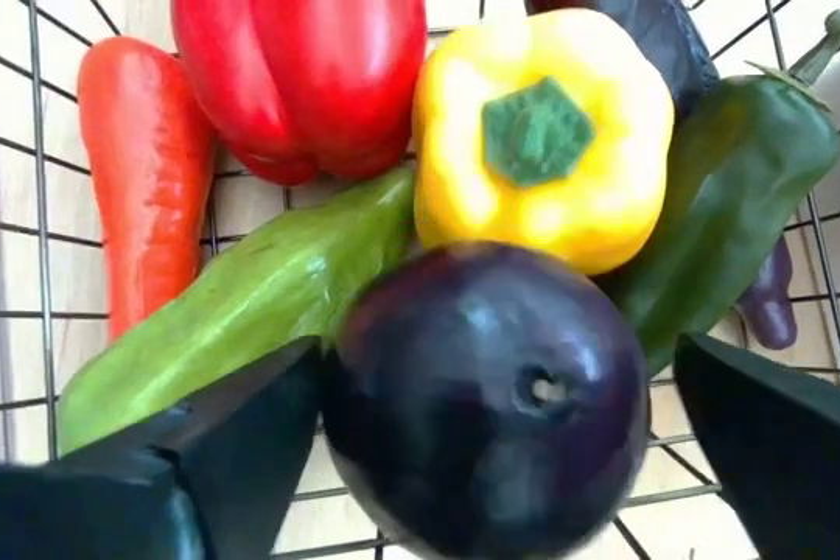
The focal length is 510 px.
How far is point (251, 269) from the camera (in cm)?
14.2
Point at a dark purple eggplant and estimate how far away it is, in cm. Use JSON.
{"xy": [691, 75], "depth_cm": 14.6}
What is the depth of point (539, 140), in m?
0.120
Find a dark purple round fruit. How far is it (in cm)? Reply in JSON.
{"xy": [487, 403], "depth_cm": 7.7}
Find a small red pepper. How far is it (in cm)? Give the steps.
Position in the image: (301, 67)
Edge pixels: (196, 92), (413, 92)
Size in the image = 413 - 196 = 217 px
True size ≈ 5.9 cm
Depth = focal length * true size / size in the image = 510 * 5.9 / 217 = 13.9 cm
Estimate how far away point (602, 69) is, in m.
0.124
